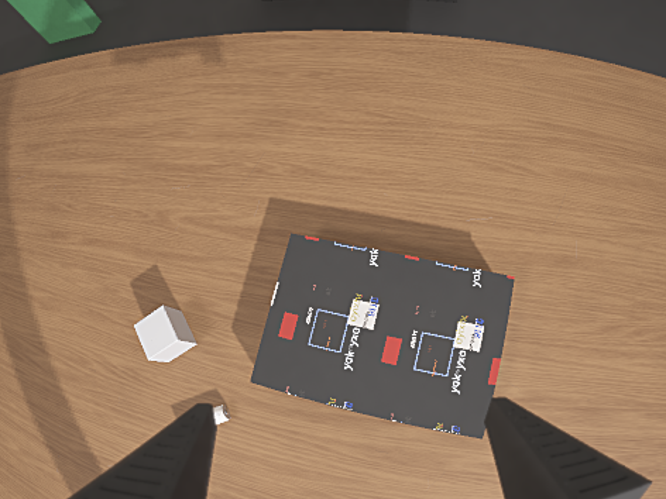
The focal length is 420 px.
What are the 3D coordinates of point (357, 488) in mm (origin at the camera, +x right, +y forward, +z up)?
(21, 302, -195)

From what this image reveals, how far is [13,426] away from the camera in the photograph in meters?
0.366

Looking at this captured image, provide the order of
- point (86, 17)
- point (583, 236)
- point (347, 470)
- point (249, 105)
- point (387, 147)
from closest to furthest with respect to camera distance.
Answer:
point (347, 470) < point (583, 236) < point (387, 147) < point (249, 105) < point (86, 17)

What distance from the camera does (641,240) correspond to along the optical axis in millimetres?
317

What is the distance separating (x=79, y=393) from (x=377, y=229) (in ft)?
1.145

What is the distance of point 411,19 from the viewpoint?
4.447 feet

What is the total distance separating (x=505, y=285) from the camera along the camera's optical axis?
297 millimetres

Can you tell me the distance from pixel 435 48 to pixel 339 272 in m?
0.277

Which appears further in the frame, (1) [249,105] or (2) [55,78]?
(2) [55,78]

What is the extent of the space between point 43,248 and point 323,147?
1.189 feet

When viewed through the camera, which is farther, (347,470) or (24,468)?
(24,468)

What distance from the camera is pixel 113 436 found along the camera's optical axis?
34.6 centimetres

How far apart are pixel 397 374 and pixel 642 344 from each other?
0.745ft

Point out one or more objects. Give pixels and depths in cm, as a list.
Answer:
- book (385, 334): 30.2 cm
- cube (164, 334): 33.0 cm

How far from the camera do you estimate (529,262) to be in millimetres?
332

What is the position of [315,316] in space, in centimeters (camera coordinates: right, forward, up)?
(-1.3, 31.5, -5.1)

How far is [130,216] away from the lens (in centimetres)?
41.4

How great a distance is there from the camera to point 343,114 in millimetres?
405
